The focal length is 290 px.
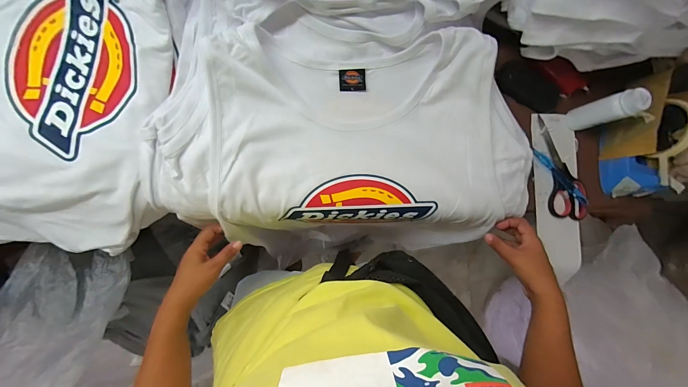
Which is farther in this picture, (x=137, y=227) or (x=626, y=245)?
(x=626, y=245)

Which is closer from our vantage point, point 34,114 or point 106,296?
point 34,114

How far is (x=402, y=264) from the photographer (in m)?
0.40

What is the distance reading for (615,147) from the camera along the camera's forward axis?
49.1 cm

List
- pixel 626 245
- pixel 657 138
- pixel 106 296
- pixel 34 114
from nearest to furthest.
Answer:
pixel 34 114 < pixel 657 138 < pixel 106 296 < pixel 626 245

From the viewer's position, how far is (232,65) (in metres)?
0.39

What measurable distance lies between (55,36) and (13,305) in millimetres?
456

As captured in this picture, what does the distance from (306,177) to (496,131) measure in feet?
0.99

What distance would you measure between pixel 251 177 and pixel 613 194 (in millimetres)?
605

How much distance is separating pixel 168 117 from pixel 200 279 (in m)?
0.23

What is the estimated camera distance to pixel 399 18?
42.0 centimetres

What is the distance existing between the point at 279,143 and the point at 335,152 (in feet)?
0.27

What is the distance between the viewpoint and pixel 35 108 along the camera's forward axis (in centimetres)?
35.8

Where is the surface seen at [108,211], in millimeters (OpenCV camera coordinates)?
(-320, 24, 393)

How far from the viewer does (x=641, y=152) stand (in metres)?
0.46

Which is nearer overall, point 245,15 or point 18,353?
point 245,15

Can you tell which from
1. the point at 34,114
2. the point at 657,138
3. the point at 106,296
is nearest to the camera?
the point at 34,114

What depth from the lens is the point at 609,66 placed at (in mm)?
459

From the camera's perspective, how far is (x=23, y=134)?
1.135ft

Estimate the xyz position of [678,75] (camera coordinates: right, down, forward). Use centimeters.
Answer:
(47.8, -16.9, 41.4)

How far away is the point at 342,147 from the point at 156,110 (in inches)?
10.10

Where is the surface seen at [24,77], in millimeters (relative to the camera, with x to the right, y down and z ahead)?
(-401, -146, 364)

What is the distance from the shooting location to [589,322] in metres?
0.88
